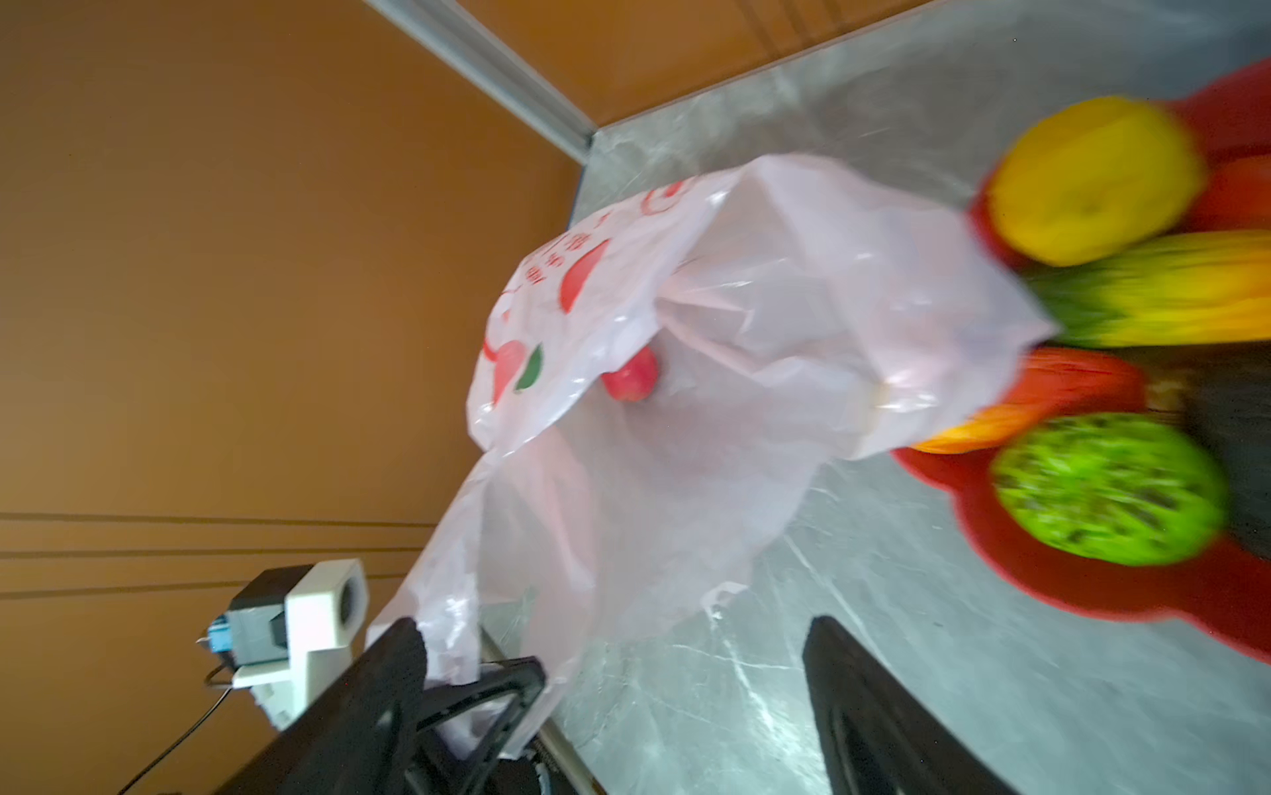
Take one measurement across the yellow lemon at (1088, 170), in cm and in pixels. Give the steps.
Actual size ≈ 7.6 cm
Endpoints: (1062, 111), (1123, 247)
Size in the image = sqrt((1123 - 1062)^2 + (247 - 111)^2) = 149 px
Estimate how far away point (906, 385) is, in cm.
17.8
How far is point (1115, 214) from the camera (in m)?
0.208
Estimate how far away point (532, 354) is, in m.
0.290
